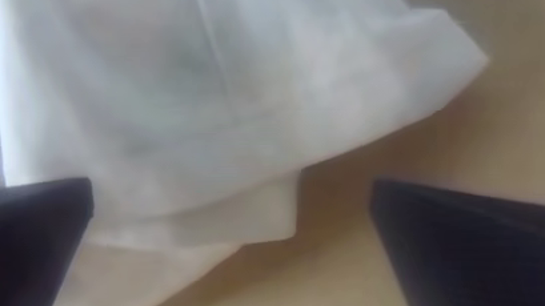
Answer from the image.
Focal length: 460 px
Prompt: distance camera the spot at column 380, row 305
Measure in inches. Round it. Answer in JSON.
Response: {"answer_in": 7}

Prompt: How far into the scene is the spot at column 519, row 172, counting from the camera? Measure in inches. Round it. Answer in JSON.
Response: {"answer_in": 7}

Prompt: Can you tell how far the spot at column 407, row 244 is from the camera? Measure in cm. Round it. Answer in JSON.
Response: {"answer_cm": 10}

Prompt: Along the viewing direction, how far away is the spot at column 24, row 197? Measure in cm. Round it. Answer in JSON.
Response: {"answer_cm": 8}

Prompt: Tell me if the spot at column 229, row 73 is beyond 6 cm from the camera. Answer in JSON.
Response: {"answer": true}

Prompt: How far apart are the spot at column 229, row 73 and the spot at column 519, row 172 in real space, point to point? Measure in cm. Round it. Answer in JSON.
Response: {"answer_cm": 13}

